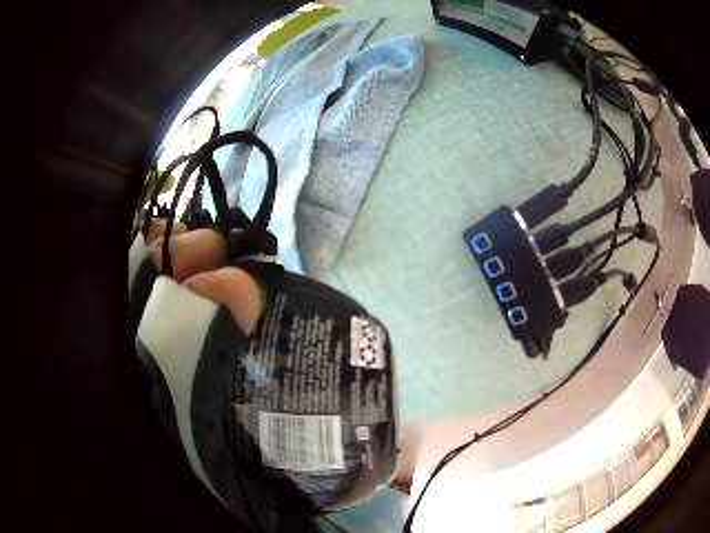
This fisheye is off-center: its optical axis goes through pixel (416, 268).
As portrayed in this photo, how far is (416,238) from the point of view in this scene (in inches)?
5.89

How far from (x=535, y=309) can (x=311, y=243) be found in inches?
7.45

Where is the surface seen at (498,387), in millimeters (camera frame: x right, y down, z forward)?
(102, 148, 180)

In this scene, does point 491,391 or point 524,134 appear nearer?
point 524,134

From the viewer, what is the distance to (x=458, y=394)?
0.637 ft

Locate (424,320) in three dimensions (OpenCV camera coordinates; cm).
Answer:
(0.8, 5.0, 17.0)

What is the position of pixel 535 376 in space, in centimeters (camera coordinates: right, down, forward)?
(14.7, 13.2, 16.5)

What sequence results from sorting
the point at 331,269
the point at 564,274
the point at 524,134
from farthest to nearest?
the point at 331,269, the point at 524,134, the point at 564,274

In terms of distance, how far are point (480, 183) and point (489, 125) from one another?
0.055 meters

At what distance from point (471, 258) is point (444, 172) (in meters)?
0.073

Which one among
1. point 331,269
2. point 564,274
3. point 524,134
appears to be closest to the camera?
point 564,274

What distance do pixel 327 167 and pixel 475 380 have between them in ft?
0.883

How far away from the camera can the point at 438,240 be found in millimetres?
146

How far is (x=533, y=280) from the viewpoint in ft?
0.318

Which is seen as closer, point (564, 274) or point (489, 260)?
point (564, 274)

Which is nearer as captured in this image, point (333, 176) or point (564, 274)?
point (564, 274)

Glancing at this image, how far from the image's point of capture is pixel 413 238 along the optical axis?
15.0 cm

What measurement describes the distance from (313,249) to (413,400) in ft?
0.766

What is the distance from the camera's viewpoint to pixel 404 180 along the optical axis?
138 mm

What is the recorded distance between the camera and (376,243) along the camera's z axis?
0.157m

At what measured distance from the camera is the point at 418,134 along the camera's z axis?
0.410 ft

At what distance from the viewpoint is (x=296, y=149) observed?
111mm

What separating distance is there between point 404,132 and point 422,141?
18 millimetres
